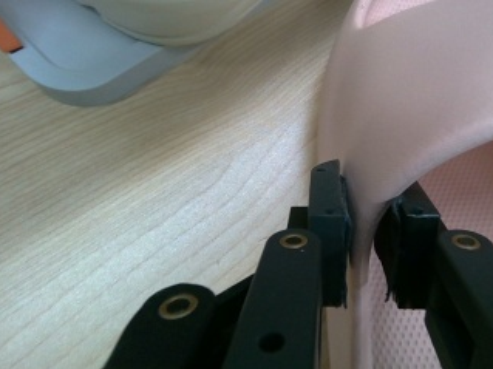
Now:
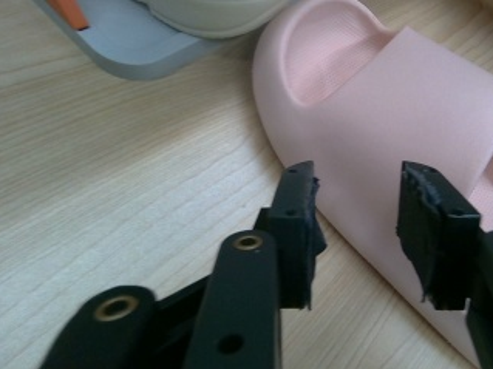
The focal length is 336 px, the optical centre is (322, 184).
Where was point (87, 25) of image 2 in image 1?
[20, 45]
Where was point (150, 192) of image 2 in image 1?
[103, 250]
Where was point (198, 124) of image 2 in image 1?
[165, 157]
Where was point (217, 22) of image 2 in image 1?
[175, 26]
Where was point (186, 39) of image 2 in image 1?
[146, 49]
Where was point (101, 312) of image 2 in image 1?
on the gripper
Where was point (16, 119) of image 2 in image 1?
out of view
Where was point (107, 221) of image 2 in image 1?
[48, 292]
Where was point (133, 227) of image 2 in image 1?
[80, 298]
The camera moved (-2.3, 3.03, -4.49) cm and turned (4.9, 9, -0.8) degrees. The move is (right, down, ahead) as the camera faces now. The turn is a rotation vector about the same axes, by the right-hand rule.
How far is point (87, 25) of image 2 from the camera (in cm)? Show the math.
Same point in image 1: (20, 45)
Lens distortion: small
Without the rotation = (20, 45) rotated by (-4.9, -9, 0.8) degrees = (-76, 52)
Shift in x = -76 - 87 = -163 px
Pixels from centre = -76 - 322 = -398 px
Depth = (focal length × move right - pixels from centre × move ahead) / shift = (336 × (-2.3) - (-398) × (-4.49)) / (-163) = (-772.8 - 1787.02) / (-163) = -2559.82 / (-163) = 15.7 cm
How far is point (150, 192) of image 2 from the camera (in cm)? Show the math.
Same point in image 1: (103, 250)
Lens distortion: small
Without the rotation = (103, 250) rotated by (-4.9, -9, 0.8) degrees = (11, 287)
Shift in x = 11 - 150 = -139 px
Pixels from centre = 11 - 322 = -311 px
Depth = (focal length × move right - pixels from centre × move ahead) / shift = (336 × (-2.3) - (-311) × (-4.49)) / (-139) = (-772.8 - 1396.39) / (-139) = -2169.19 / (-139) = 15.6 cm
